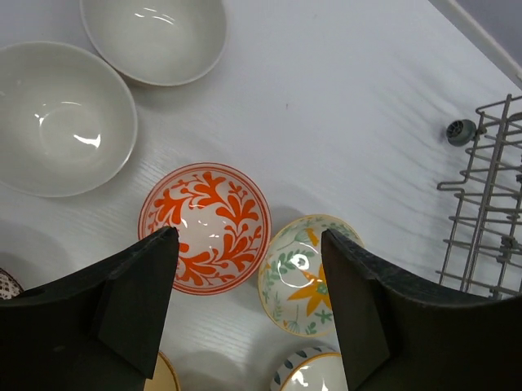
Operator: The gripper needs to line up with the cream orange-flowered bowl @ (218, 211); what side-to-side move does that take? Reply in plain English.
Robot: That's 3.9 cm left.
Operator: How far across, left or right, is the caster wheel @ (461, 132) from the jaws? Reply in plain English.
Robot: Just about 25.4 cm right.
Operator: How far are the pincers' tips from the floral bowl @ (292, 288)? Reply in plain English.
Robot: About 21.9 cm.
Operator: I want to know how far the caster wheel @ (461, 132) is from the camera. Reply in plain English.
Robot: I'd say 39.5 cm.
